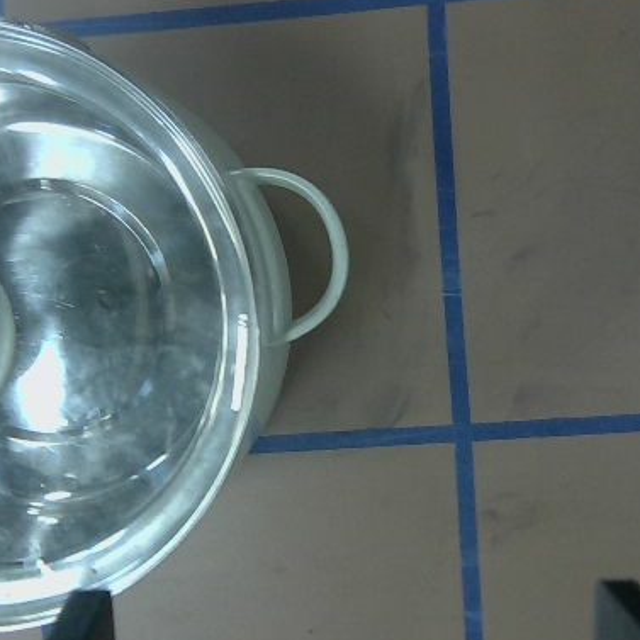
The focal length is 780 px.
Is the gripper going to be short of the lid even after moving 0.07 m in the direction it points?
[A] Yes
[B] No
[A]
To get my fingers lined up with the lid, which way and how far do I move sideways?
[A] right by 0.113 m
[B] left by 0.113 m
[B]
